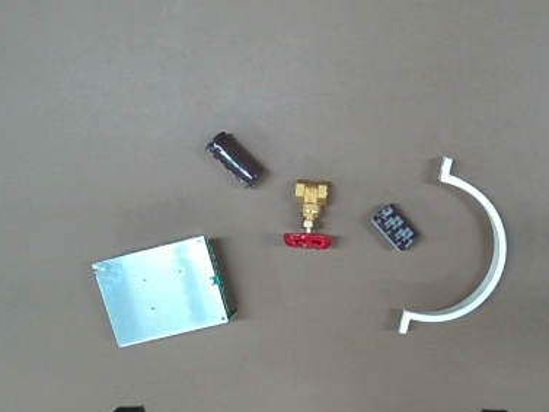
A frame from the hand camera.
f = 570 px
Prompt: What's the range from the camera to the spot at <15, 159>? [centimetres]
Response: Approximately 68.3 centimetres.

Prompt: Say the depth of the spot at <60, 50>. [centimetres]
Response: Approximately 66.0 centimetres.

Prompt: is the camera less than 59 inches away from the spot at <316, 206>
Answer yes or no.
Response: Yes.

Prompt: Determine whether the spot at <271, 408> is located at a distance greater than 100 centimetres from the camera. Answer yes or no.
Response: No.

